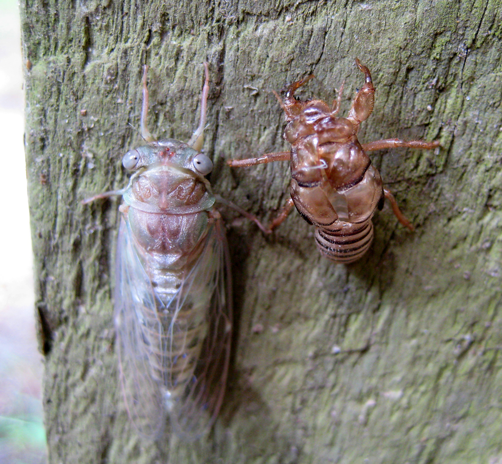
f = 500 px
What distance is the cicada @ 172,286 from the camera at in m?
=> Roughly 0.08 meters.
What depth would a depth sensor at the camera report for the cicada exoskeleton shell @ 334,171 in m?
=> About 0.07 meters from the camera.
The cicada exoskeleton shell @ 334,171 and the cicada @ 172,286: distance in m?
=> Roughly 0.03 meters.
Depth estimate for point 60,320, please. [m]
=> I'd estimate 0.08 meters.
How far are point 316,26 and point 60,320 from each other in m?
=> Estimated: 0.06 meters.
